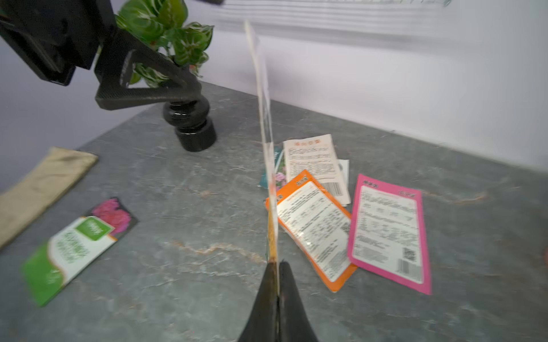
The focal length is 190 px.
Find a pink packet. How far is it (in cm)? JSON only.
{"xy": [387, 239], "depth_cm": 30.8}
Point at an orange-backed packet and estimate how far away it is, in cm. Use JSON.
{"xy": [314, 219], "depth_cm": 33.2}
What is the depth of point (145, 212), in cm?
36.8
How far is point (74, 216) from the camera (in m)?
0.373
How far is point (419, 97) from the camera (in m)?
0.412
